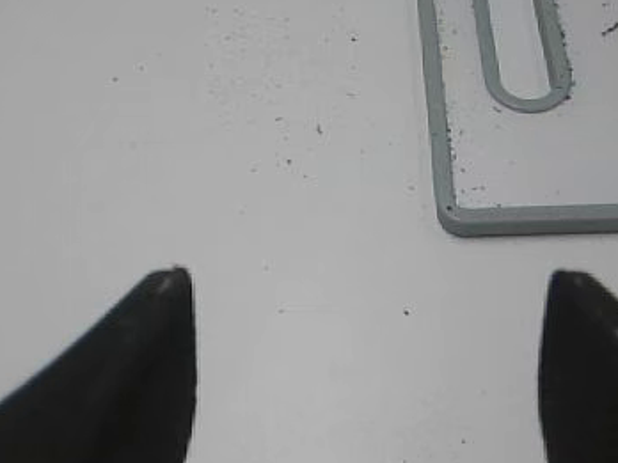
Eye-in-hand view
i need the depth for the cutting board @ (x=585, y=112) 39.9 centimeters.
Is the cutting board leftward or rightward of the gripper? Right.
